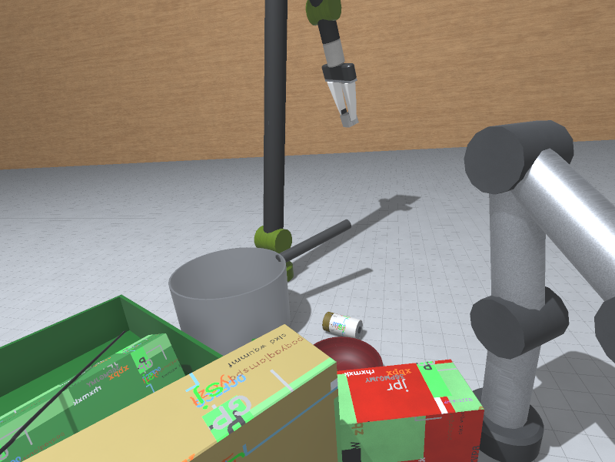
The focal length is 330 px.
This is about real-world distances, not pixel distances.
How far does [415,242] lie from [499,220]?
0.637 metres

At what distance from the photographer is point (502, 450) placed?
343mm

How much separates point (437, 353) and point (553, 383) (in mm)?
146

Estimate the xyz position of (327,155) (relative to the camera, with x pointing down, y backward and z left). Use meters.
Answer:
(-0.659, -2.906, -0.177)

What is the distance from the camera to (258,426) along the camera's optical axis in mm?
183

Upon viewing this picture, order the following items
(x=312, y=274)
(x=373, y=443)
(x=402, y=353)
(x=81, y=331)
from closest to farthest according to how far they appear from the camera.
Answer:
(x=373, y=443) → (x=402, y=353) → (x=81, y=331) → (x=312, y=274)

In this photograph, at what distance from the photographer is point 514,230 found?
0.962 feet

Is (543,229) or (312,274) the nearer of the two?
(543,229)

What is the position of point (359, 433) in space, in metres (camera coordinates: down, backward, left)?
(0.187, -0.309, -0.048)

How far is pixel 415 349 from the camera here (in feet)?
1.715

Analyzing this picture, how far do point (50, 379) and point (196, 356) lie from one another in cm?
25.4

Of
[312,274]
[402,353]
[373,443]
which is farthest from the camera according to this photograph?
[312,274]

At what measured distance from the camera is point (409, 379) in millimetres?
347

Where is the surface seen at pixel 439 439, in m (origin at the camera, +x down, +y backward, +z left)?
(0.198, -0.318, -0.126)

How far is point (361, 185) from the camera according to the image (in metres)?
1.670

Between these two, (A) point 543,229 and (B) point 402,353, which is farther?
(B) point 402,353

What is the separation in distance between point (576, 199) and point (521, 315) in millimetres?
114

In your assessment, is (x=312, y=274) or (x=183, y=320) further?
(x=312, y=274)

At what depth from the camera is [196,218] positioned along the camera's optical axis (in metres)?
1.331

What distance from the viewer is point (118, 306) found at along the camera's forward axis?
604 millimetres

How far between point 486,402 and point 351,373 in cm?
14.9

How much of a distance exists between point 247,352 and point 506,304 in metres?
0.237

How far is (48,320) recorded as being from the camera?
0.688 metres
